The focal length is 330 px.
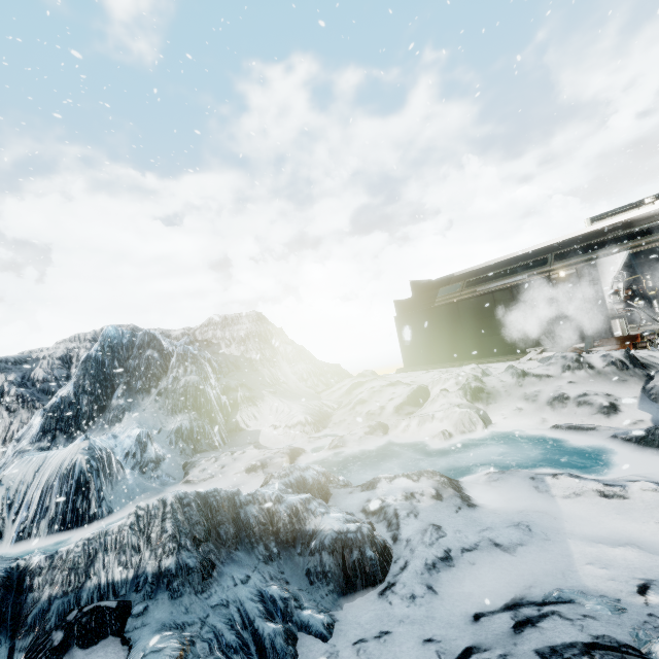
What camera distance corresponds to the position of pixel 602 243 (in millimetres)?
14844

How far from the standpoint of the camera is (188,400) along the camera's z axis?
37.8 ft

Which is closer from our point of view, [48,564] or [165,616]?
[165,616]

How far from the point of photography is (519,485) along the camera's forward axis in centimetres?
470

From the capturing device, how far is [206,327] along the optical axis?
59.2 feet

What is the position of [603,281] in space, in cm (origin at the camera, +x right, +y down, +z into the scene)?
(878, -153, 1055)

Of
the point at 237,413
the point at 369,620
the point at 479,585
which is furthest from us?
the point at 237,413

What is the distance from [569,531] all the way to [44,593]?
4922 mm

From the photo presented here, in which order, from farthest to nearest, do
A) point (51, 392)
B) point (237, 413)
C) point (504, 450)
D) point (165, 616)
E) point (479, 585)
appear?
point (51, 392)
point (237, 413)
point (504, 450)
point (479, 585)
point (165, 616)

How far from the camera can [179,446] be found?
950 cm

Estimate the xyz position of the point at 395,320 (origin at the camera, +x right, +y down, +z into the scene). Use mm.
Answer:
(3508, -462, 17406)

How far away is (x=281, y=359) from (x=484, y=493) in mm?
12770

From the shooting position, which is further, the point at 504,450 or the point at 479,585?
the point at 504,450

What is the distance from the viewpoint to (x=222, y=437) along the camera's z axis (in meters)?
10.8

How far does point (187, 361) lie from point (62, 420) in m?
4.27

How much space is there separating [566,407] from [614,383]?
1.39m

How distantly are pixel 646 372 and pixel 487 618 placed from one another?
7.88 meters

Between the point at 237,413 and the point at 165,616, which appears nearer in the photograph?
the point at 165,616

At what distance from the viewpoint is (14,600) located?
262cm

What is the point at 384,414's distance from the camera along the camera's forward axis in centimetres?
981

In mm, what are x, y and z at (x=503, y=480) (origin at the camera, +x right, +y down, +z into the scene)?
(2583, 2246, 4906)

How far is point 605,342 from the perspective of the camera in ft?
34.2

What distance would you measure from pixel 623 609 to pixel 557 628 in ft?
1.97
